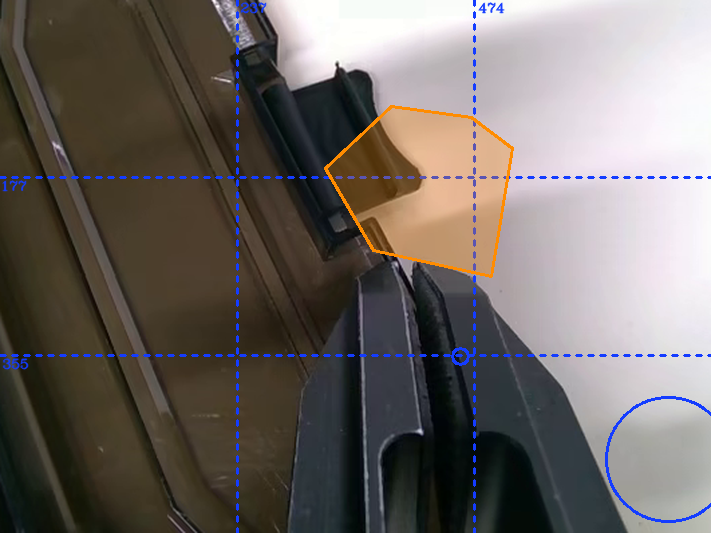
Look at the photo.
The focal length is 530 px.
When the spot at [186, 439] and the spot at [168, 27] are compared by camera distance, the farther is the spot at [168, 27].
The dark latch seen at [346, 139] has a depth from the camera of 10.8 centimeters.
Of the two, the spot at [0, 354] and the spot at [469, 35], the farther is the spot at [469, 35].
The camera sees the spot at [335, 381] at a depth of 6.7 centimeters.
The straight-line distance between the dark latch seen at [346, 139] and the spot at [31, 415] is 8.0 centimeters.
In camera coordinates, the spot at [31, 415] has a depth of 9.4 centimeters.
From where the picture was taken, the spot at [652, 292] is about 11.6 centimeters away.
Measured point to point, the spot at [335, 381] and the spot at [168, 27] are 9.7 centimeters apart.
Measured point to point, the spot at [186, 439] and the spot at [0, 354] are 3.9 centimeters apart.
